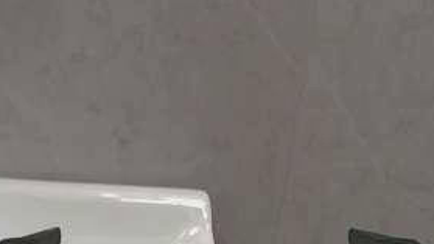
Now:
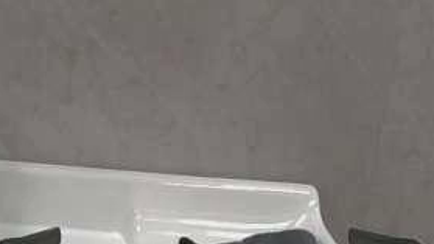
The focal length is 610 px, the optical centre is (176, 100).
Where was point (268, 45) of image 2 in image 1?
[140, 1]
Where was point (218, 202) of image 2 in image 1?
[75, 218]
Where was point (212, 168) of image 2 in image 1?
[69, 171]
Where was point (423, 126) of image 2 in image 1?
[351, 112]
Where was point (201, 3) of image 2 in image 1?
out of view
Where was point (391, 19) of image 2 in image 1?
out of view
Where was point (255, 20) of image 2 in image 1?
out of view
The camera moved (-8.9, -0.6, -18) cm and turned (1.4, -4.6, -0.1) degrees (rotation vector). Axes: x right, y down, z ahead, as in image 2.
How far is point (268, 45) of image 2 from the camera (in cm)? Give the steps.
Match in image 1: (140, 1)
Lens distortion: small
With the camera's turn undone = (140, 1) rotated by (-1.4, 4.6, 0.1) degrees = (189, 16)
Parallax in x = 189 - 268 = -79 px
Pixels from centre = 189 - 176 = 13 px
Depth = (focal length * move right - pixels from centre * move ahead) / parallax = (610 * (-8.9) - 13 * (-18)) / (-79) = (-5429 - (-234)) / (-79) = -5195 / (-79) = 65.8 cm
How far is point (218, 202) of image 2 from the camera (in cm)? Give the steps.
Match in image 1: (75, 218)
Lens distortion: small
With the camera's turn undone = (75, 218) rotated by (-1.4, 4.6, 0.1) degrees = (124, 232)
Parallax in x = 124 - 218 = -94 px
Pixels from centre = 124 - 176 = -52 px
Depth = (focal length * move right - pixels from centre * move ahead) / parallax = (610 * (-8.9) - (-52) * (-18)) / (-94) = (-5429 - 936) / (-94) = -6365 / (-94) = 67.7 cm
